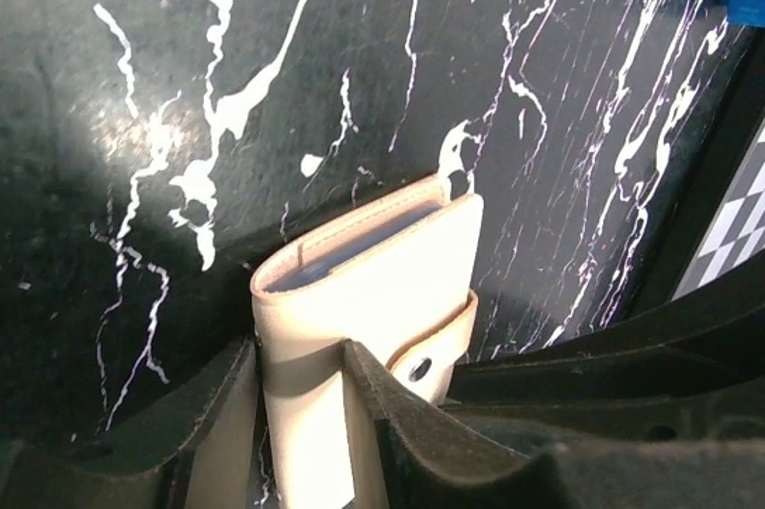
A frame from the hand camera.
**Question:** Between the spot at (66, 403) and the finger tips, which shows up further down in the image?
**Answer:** The spot at (66, 403).

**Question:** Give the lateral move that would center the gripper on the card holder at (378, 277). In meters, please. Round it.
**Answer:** Right: 0.02 metres.

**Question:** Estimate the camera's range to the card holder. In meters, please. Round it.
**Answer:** Approx. 0.15 metres.

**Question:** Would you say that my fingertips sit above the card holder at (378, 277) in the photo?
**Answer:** No.

